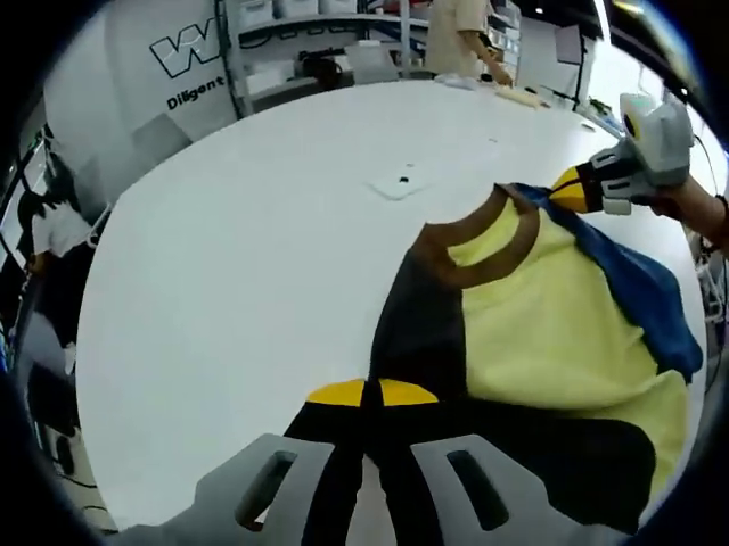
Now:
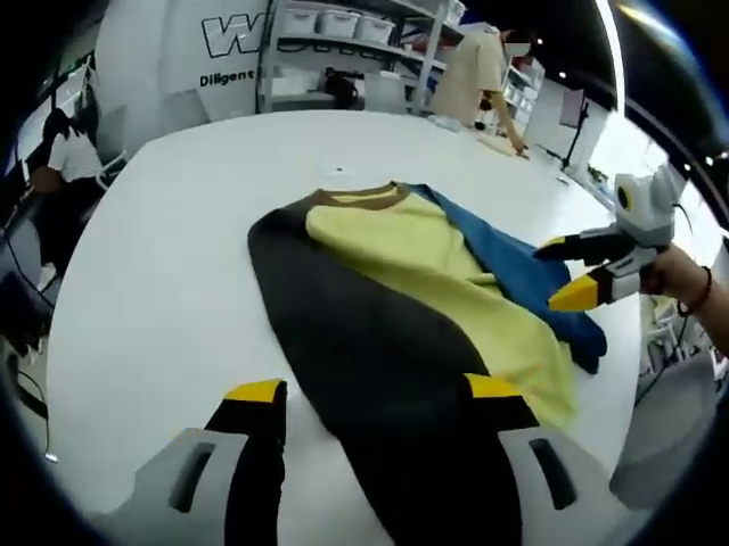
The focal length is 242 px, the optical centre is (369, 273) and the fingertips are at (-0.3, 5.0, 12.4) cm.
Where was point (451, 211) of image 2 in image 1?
[575, 229]
